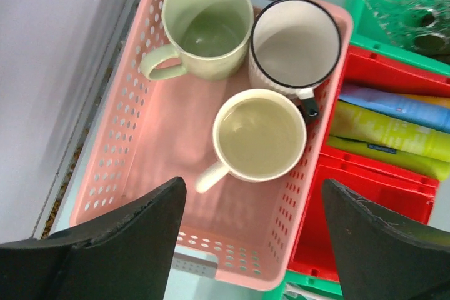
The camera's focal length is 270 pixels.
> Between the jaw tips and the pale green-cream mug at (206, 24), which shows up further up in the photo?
the pale green-cream mug at (206, 24)
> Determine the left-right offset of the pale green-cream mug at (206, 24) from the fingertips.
5.8 centimetres to the left
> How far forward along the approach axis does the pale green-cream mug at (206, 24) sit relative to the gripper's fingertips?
24.5 centimetres
